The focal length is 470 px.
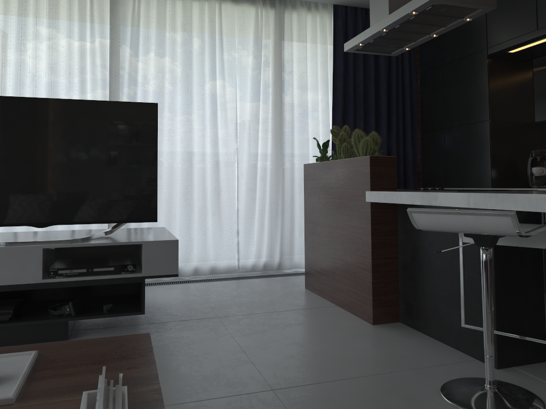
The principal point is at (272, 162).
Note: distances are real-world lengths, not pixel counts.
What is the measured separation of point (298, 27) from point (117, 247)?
2.73m

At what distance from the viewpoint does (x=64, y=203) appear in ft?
8.55

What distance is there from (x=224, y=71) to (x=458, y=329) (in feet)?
9.58

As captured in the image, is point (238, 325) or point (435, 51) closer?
point (238, 325)

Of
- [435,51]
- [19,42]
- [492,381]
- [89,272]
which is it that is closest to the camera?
[492,381]

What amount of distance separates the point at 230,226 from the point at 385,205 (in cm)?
186

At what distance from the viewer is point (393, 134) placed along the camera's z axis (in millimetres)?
4703

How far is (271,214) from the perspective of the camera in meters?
4.37

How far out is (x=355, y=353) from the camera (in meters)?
2.22

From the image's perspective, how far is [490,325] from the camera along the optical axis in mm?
1750

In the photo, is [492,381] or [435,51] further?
[435,51]

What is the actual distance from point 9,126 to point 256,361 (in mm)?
1784

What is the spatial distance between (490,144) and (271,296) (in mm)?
2181

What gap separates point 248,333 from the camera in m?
2.55

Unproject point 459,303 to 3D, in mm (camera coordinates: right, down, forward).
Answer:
(890, 672, 2244)

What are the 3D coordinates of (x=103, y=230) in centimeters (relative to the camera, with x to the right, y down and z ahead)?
(-114, 46, 318)

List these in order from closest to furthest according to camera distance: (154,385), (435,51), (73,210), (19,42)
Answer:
(154,385) < (73,210) < (19,42) < (435,51)

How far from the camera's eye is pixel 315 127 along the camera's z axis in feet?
14.9

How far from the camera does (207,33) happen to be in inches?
169

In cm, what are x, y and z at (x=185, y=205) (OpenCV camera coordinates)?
(-76, 37, 410)

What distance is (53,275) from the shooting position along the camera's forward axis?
239cm

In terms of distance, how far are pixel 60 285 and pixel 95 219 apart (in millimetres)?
404

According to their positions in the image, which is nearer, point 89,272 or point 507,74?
point 89,272
